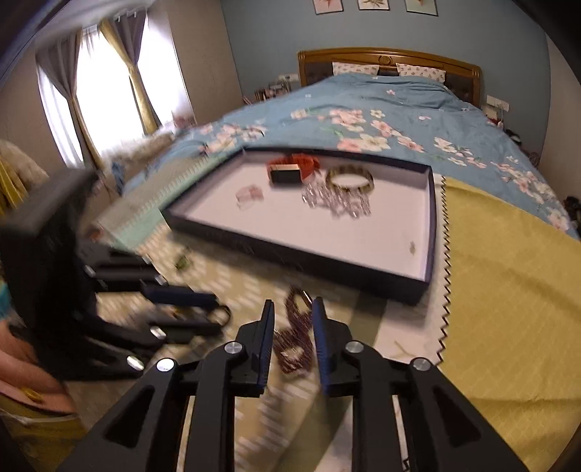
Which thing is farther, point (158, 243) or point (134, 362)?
point (158, 243)

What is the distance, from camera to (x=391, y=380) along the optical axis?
0.06 meters

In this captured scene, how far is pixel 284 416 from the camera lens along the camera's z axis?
11.1 centimetres

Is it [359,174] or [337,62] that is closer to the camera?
[359,174]

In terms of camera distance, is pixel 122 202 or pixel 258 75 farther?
pixel 258 75

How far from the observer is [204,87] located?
189.4 centimetres

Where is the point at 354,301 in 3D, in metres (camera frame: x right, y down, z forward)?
(0.047, 0.038, 0.161)

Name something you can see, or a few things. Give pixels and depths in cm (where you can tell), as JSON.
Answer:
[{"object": "tray", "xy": [430, 232], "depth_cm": 16.6}, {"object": "yellow blanket", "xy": [508, 291]}]

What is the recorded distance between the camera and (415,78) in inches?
45.53

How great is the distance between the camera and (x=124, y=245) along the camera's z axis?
26.0 centimetres

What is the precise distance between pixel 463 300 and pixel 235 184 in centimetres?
31.4

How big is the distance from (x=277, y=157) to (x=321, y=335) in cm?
30.0

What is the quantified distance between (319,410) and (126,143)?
2752 millimetres

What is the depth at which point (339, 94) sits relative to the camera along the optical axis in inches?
40.84

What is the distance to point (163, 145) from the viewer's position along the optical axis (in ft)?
5.91

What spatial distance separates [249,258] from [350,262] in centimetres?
10.0

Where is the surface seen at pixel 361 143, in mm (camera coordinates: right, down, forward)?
(173, -269, 493)

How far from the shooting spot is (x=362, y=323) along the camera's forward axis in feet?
0.48
